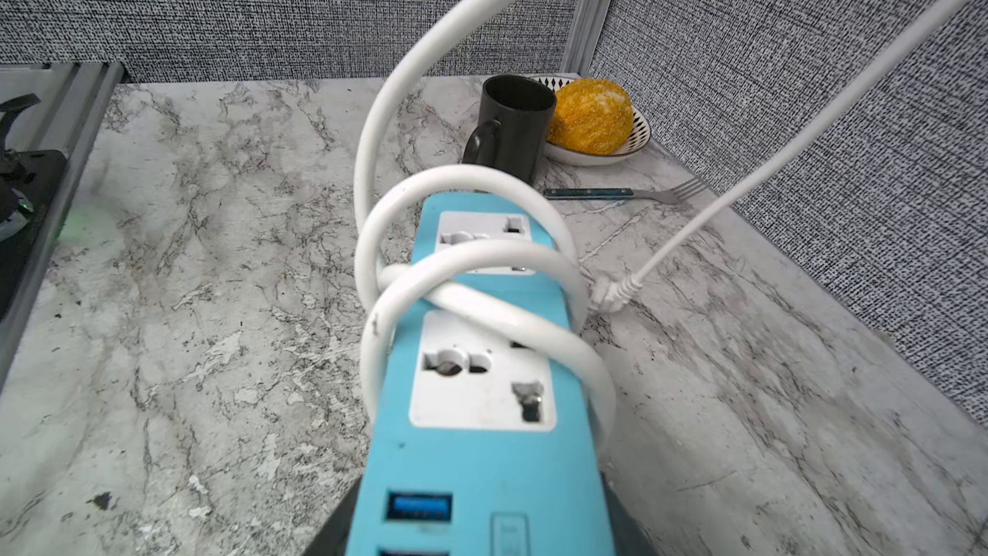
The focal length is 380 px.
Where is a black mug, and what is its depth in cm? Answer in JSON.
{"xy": [514, 124], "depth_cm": 40.6}
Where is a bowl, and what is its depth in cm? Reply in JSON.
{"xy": [639, 138], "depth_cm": 53.6}
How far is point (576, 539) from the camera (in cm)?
6.9
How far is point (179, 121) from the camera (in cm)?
46.8
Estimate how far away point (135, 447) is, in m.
0.237
